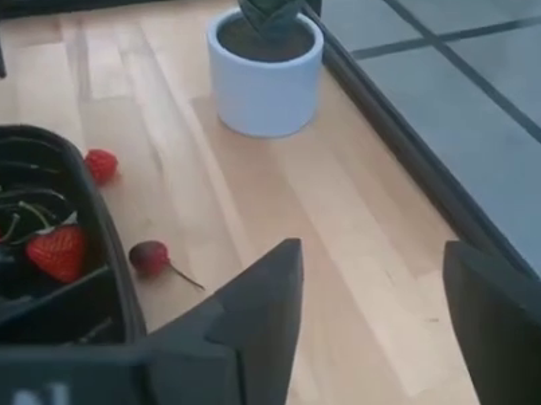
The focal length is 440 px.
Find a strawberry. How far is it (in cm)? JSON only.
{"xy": [100, 160], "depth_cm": 33.3}
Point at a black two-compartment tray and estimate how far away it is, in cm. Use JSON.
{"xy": [85, 311], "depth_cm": 25.1}
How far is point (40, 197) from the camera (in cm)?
29.7
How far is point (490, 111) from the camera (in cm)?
185.6
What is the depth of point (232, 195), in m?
0.346
